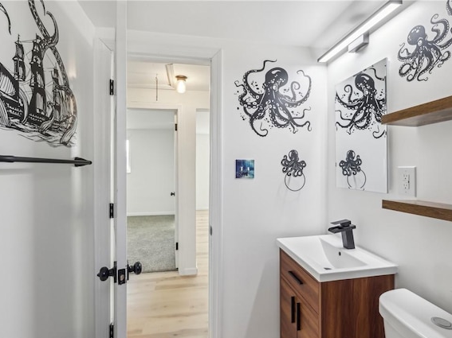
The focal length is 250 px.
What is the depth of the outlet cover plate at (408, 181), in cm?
123.1
